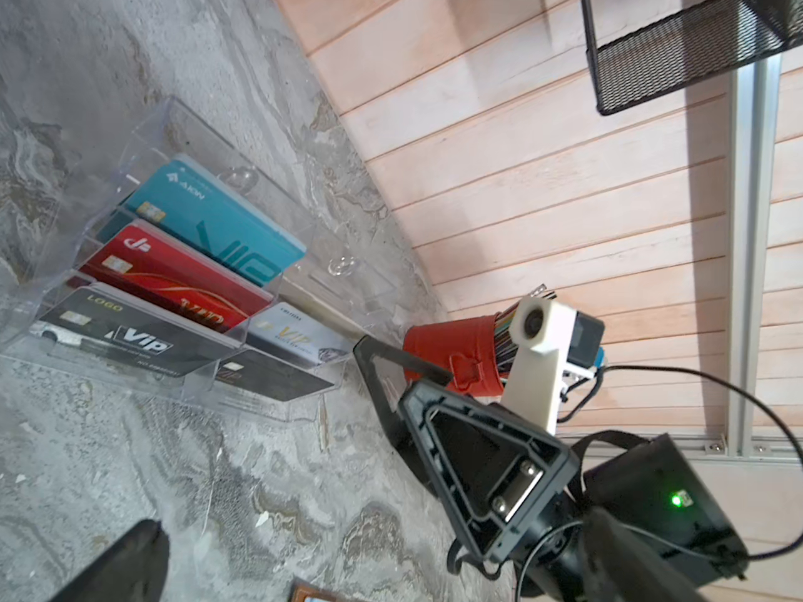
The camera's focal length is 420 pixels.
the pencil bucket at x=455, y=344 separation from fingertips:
16 inches
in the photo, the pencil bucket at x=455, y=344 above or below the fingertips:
above
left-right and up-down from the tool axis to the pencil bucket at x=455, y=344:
right 4 inches, then down 7 inches
